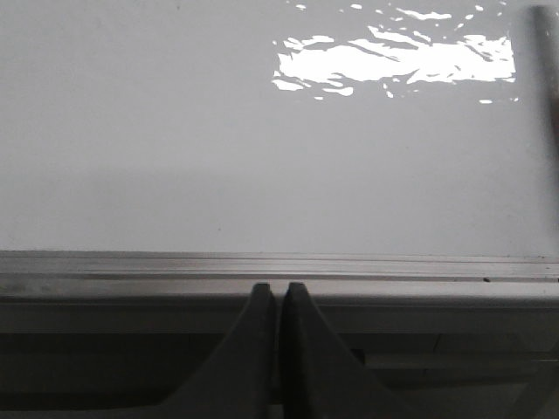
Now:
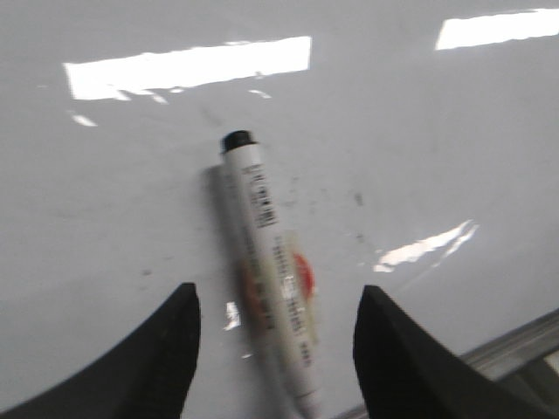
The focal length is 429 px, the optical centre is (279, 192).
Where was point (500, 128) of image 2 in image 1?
out of view
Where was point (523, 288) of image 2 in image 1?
out of view
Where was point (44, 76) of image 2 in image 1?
out of view
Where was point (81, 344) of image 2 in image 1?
[416, 116]
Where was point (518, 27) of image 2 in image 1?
out of view
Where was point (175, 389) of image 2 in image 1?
on the gripper
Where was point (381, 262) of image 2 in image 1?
out of view
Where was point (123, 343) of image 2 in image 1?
on the gripper
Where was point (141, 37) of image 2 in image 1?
out of view
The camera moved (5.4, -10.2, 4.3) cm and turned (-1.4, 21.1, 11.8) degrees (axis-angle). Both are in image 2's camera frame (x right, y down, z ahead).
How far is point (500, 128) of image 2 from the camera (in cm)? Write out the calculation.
Match in image 1: out of view, so can't triangulate
Depth ≈ 26.8 cm
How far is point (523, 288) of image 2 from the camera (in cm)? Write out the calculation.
Match in image 1: out of view, so can't triangulate
Depth ≈ 25.4 cm
